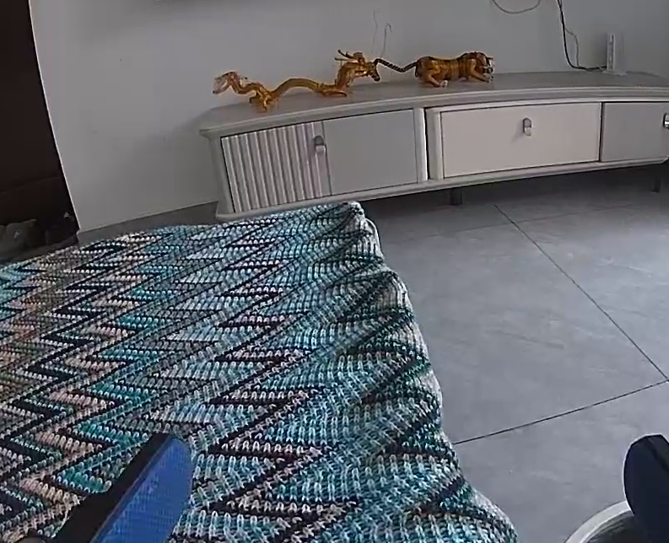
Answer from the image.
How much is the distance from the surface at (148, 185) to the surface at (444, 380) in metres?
Around 1.25 metres

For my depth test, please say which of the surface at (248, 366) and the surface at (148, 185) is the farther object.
The surface at (148, 185)

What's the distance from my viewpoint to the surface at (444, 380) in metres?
Around 0.97 metres

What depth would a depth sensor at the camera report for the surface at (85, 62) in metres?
Around 1.50 metres

